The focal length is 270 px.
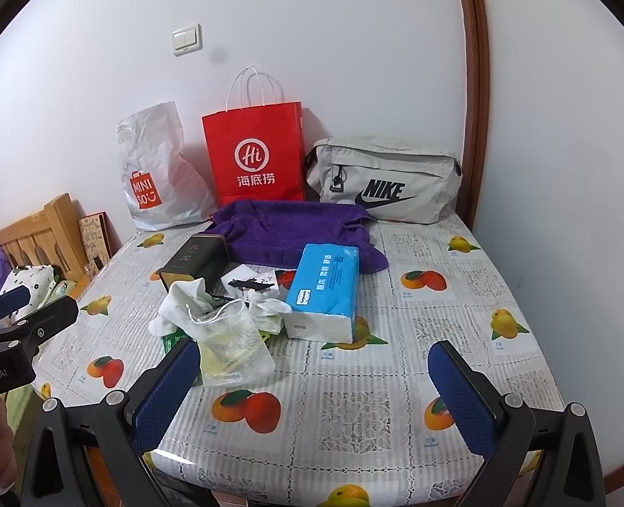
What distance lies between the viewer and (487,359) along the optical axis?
0.953ft

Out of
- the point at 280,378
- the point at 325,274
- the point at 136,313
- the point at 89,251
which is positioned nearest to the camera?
the point at 280,378

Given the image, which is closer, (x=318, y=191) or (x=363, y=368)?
(x=363, y=368)

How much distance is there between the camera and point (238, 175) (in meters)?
0.644

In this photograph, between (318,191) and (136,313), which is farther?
(318,191)

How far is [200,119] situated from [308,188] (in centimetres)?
38.3

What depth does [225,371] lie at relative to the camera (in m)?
0.290

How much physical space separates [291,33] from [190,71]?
0.300 meters

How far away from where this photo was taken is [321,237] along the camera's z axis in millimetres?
566

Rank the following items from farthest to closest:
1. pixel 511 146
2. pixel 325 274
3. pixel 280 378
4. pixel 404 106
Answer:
pixel 404 106
pixel 511 146
pixel 325 274
pixel 280 378

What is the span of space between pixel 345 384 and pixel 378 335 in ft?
0.296

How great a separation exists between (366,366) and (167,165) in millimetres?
586

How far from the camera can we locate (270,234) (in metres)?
0.581

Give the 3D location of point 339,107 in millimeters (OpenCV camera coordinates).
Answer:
(74, -395, 654)

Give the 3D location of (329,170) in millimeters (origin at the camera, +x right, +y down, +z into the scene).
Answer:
(42, -197, 622)

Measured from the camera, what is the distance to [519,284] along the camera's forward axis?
1.711ft

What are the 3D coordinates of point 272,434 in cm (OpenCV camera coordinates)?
(-4.3, 19.5, 24.3)

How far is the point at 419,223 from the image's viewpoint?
24.11 inches

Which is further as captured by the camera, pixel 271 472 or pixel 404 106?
pixel 404 106

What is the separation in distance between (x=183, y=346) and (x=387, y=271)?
416 millimetres

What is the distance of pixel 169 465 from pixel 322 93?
816mm

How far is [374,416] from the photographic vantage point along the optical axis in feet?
0.827

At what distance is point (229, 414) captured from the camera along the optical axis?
26.3 cm
